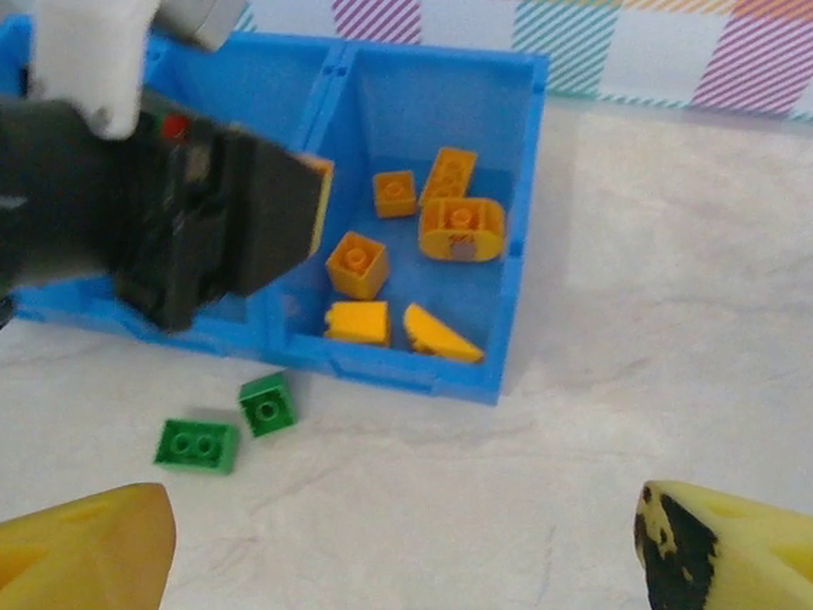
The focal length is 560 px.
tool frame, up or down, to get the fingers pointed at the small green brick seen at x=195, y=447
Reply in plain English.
In the gripper frame, pointing straight at the small green brick seen at x=195, y=447 requires the gripper to move down.
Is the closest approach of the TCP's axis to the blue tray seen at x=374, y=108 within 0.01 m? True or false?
false
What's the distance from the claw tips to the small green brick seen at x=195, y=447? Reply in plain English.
Right now, the small green brick seen at x=195, y=447 is 0.326 m from the gripper tips.
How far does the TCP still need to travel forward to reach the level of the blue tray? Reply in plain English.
Along the tool axis, the blue tray sits beyond the tool tip by 0.417 m.
